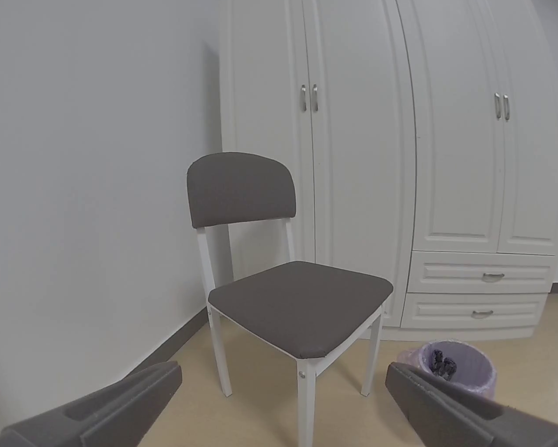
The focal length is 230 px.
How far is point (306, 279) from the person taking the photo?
62.0cm

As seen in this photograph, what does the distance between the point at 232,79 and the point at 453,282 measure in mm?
1292

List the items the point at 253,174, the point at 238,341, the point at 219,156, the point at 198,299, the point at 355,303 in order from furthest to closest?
the point at 198,299 → the point at 238,341 → the point at 253,174 → the point at 219,156 → the point at 355,303

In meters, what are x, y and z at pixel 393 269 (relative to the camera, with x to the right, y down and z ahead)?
(0.474, 0.179, 0.859)

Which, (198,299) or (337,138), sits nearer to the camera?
(337,138)

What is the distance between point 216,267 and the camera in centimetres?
124.0

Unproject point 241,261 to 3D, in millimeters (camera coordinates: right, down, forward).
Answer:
(-174, 172, 1037)

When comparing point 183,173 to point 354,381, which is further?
point 183,173

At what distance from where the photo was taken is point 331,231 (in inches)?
35.87

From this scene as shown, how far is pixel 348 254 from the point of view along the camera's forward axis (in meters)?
0.905

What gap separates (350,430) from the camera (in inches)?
19.32

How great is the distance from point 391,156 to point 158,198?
947mm

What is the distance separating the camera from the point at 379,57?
0.749m

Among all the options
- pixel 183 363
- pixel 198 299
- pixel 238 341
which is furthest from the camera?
pixel 198 299

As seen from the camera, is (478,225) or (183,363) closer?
(478,225)

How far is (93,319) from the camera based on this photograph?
22.18 inches

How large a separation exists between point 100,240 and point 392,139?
1.096 meters

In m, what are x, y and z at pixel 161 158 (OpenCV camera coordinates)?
(-0.507, -0.291, 0.919)

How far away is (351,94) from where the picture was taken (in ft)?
2.648

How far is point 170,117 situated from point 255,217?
695 millimetres

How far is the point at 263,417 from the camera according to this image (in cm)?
56.2

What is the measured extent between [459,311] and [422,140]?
2.434 ft

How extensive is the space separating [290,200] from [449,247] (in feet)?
2.190
